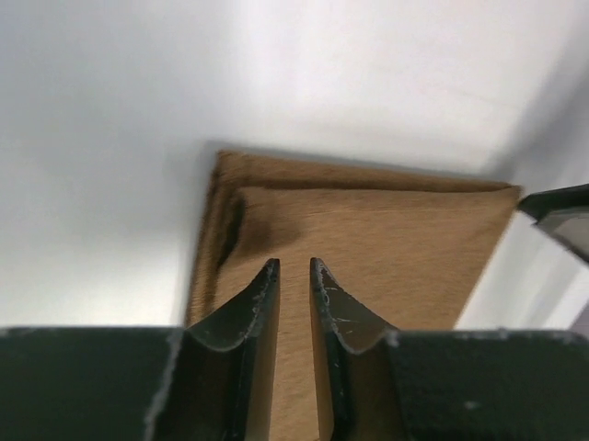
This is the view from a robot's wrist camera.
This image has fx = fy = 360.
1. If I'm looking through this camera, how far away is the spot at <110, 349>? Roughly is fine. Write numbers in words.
thirty-four millimetres
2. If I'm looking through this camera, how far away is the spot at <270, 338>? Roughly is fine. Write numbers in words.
eighty-eight millimetres
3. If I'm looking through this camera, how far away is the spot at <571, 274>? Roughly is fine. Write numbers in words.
five hundred twelve millimetres
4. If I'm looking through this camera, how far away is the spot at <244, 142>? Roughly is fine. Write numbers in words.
one hundred forty-three millimetres
